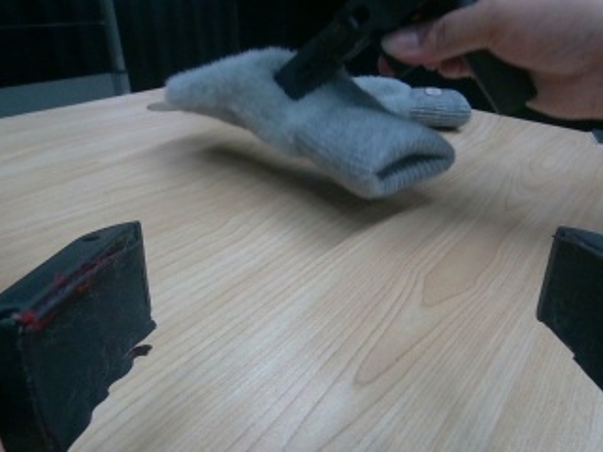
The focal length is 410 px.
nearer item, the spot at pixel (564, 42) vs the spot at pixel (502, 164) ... spot at pixel (564, 42)
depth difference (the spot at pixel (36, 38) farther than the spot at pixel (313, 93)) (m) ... 0.59
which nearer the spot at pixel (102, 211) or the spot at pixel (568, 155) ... spot at pixel (102, 211)
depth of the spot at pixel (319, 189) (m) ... 0.30
